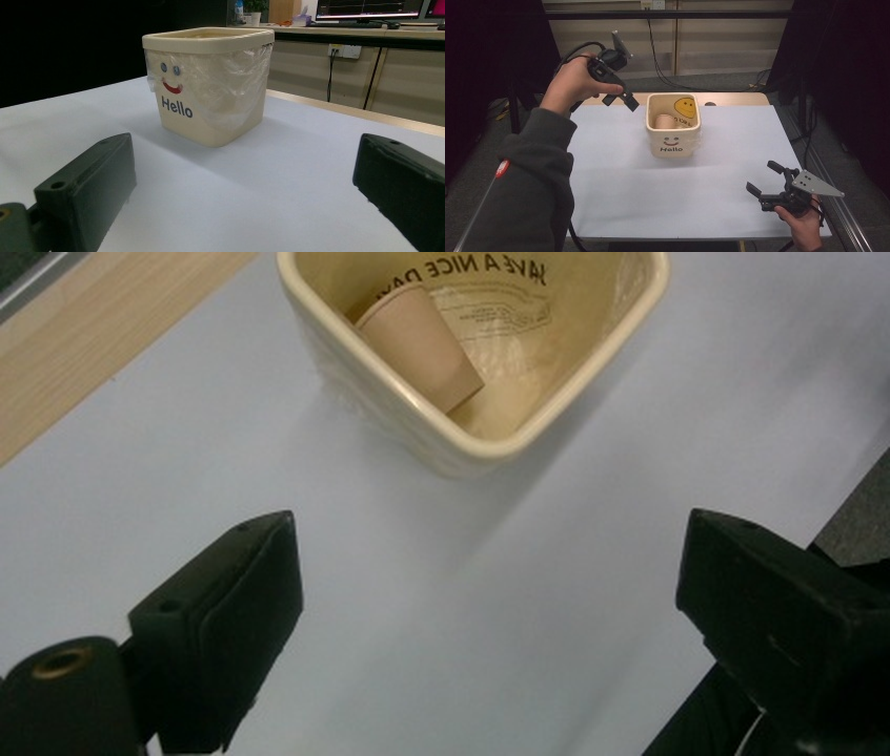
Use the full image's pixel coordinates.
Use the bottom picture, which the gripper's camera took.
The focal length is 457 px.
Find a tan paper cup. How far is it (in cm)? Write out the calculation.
Location: (420, 345)
Edge pixels: (384, 299), (455, 406)
Apparent size = sqrt((455 - 384)^2 + (406 - 299)^2) = 128 px
Real size ≈ 8.1 cm
Distance from the camera = focal length * real size / apparent size = 457 * 8.1 / 128 = 28.9 cm
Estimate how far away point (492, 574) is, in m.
0.356
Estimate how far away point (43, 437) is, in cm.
32.9
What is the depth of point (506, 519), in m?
0.360
